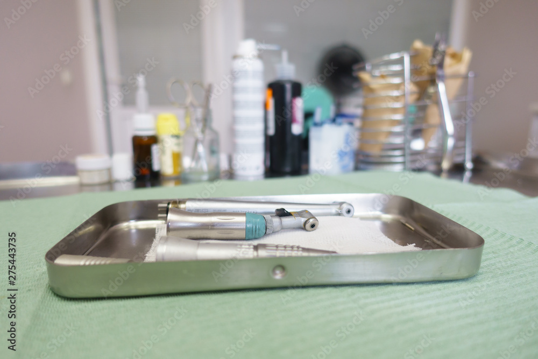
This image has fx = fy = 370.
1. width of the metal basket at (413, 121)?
17.6 cm
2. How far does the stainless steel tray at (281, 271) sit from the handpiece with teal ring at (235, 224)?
4.4 cm
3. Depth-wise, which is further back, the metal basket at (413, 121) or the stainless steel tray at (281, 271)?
the metal basket
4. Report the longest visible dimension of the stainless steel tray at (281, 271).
20.0 cm
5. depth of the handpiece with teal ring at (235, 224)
20.2 cm
